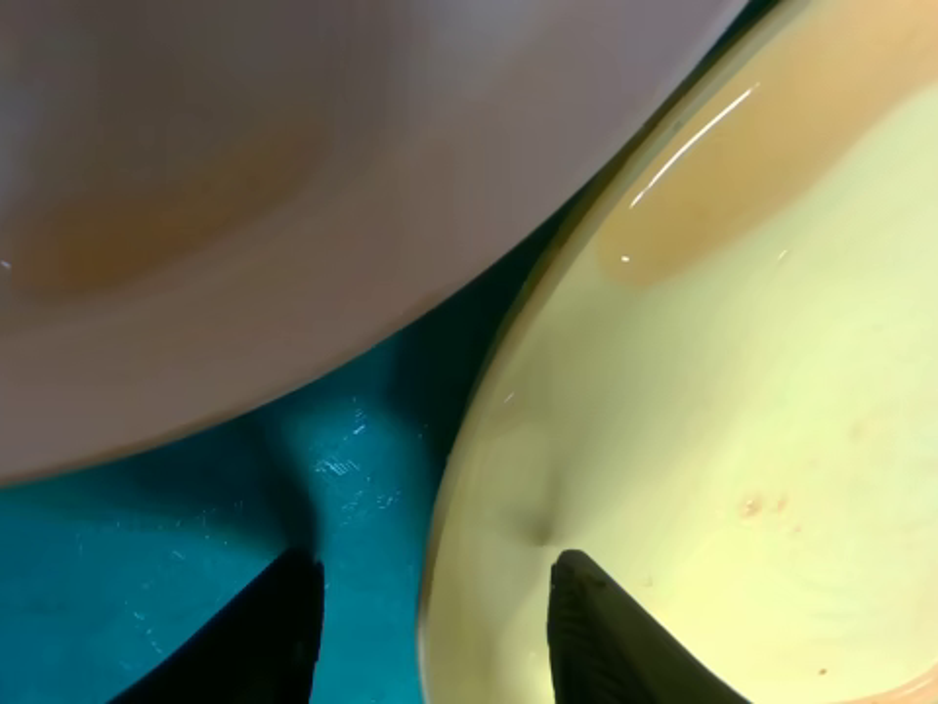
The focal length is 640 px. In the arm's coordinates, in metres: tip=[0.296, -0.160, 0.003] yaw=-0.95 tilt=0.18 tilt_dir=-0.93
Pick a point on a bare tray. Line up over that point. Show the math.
Bare tray: pixel (4, 585)
Where the gripper would land: (430, 578)
Gap right in the picture: about -0.061 m
Gap up in the picture: about 0.003 m
Picture right, in the arm's axes = (cos(yaw), sin(yaw)) = (cos(-0.95), sin(-0.95)) = (0.582, -0.813)
Picture up, in the arm's axes = (-sin(yaw), cos(yaw)) = (0.813, 0.582)
Move = gap right * picture right + gap up * picture up = -0.061 * (0.582, -0.813) + 0.003 * (0.813, 0.582) = (-0.033, 0.051) m
Target = tip + move = (0.296, -0.160) + (-0.033, 0.051) = (0.263, -0.109) m
Distance to move = sqrt((-0.033)^2 + 0.051^2) = 0.061 m
Lined up to begin with (within 0.02 m)? 0.061 >= 0.02, so no
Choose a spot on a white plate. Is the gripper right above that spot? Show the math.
White plate: pixel (200, 196)
Where the gripper would land: (430, 578)
Gap right in the picture: about -0.026 m
Gap up in the picture: about 0.057 m
Picture right, in the arm's axes = (cos(yaw), sin(yaw)) = (cos(-0.95), sin(-0.95)) = (0.582, -0.813)
Picture up, in the arm's axes = (-sin(yaw), cos(yaw)) = (0.813, 0.582)
Move = gap right * picture right + gap up * picture up = -0.026 * (0.582, -0.813) + 0.057 * (0.813, 0.582) = (0.031, 0.054) m
Target = tip + move = (0.296, -0.160) + (0.031, 0.054) = (0.327, -0.106) m
Distance to move = sqrt(0.031^2 + 0.054^2) = 0.062 m
Lined up (within 0.02 m)? 0.062 >= 0.02, so no
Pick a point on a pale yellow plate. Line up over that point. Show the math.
Pale yellow plate: pixel (786, 392)
Where the gripper would land: (430, 578)
Gap right in the picture: about 0.054 m
Gap up in the picture: about 0.026 m
Picture right, in the arm's axes = (cos(yaw), sin(yaw)) = (cos(-0.95), sin(-0.95)) = (0.582, -0.813)
Picture up, in the arm's axes = (-sin(yaw), cos(yaw)) = (0.813, 0.582)
Move = gap right * picture right + gap up * picture up = 0.054 * (0.582, -0.813) + 0.026 * (0.813, 0.582) = (0.053, -0.029) m
Target = tip + move = (0.296, -0.160) + (0.053, -0.029) = (0.349, -0.189) m
Distance to move = sqrt(0.053^2 + (-0.029)^2) = 0.060 m
Lined up to begin with (within 0.02 m)? 0.060 >= 0.02, so no
